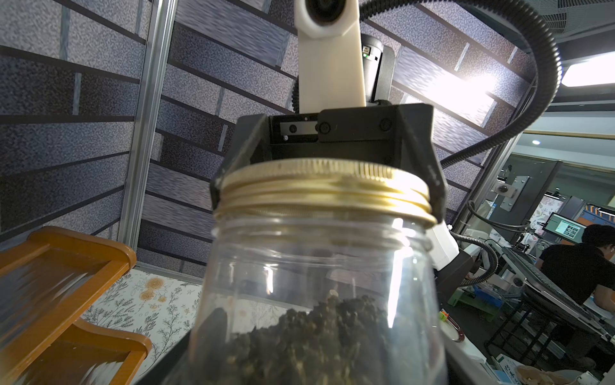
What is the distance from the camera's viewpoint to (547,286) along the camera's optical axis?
1.866 ft

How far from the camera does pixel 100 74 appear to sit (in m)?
0.417

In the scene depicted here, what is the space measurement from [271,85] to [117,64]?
32.5cm

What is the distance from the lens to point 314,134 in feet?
0.483

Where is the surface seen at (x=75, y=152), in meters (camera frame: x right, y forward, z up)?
(-0.456, 0.418, 0.070)

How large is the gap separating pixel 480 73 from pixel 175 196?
0.959m

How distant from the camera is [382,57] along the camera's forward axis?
207 mm

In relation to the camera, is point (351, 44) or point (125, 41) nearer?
point (351, 44)

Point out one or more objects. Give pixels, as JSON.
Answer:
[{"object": "held jar", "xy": [315, 284]}]

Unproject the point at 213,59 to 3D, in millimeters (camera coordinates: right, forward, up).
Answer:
(-248, 550, 315)

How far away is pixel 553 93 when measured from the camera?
0.103 m

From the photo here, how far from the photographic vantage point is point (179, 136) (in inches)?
23.49

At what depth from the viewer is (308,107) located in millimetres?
150

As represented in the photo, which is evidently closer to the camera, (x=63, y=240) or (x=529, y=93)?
(x=63, y=240)

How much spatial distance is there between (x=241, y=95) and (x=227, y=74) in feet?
0.189

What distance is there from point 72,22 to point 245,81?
0.308m

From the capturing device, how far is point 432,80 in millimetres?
617

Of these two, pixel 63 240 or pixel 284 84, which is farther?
pixel 284 84
